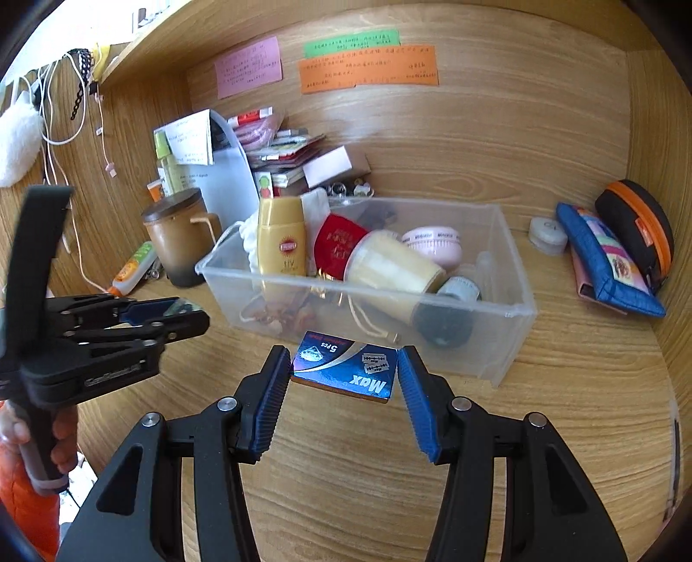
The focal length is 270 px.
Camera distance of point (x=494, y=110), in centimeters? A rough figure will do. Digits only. 26
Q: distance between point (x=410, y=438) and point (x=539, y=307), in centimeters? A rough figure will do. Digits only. 19
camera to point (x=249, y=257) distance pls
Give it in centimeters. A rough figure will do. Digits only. 25
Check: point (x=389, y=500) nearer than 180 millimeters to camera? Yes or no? yes
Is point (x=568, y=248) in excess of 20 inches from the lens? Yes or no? no
